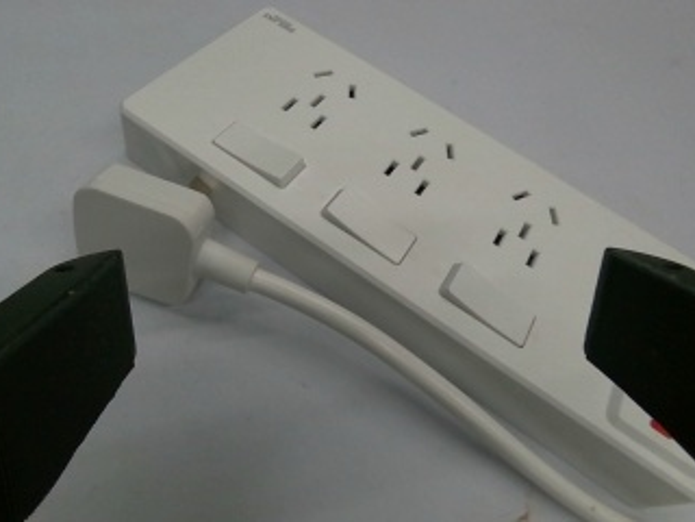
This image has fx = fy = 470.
Prompt: What depth does the camera see the power strip seen at column 431, row 205 at? Use m.
Response: Roughly 0.160 m from the viewpoint.

Prompt: Checking: how far is point column 213, row 401 from my camera right now? Use m.
Response: Depth: 0.137 m.

Prompt: Determine whether point column 526, row 405 is located at a distance greater than 0.09 m from the camera.
Response: Yep.

Prompt: Can you see whether point column 329, row 214 or point column 544, row 159 is farther from the camera?
Response: Point column 544, row 159 is the farther one.

Prompt: What depth does the camera see point column 213, row 440 at? Use m.
Response: Maybe 0.131 m.

